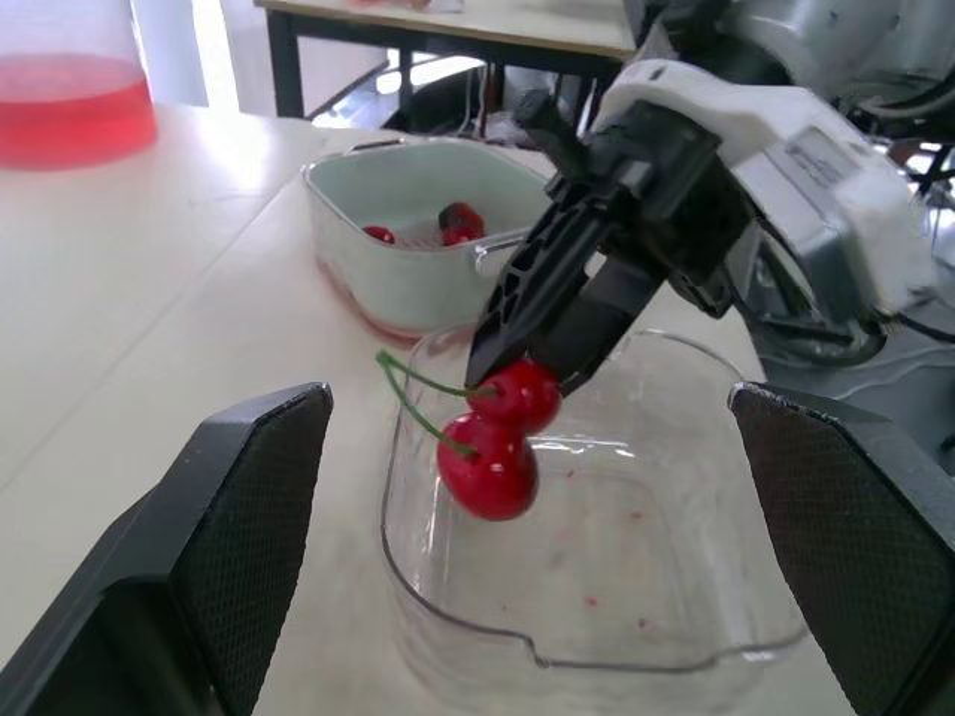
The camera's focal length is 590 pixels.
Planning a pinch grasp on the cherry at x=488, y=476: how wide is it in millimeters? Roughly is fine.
36 millimeters
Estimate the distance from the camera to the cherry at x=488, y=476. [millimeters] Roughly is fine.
190 millimeters
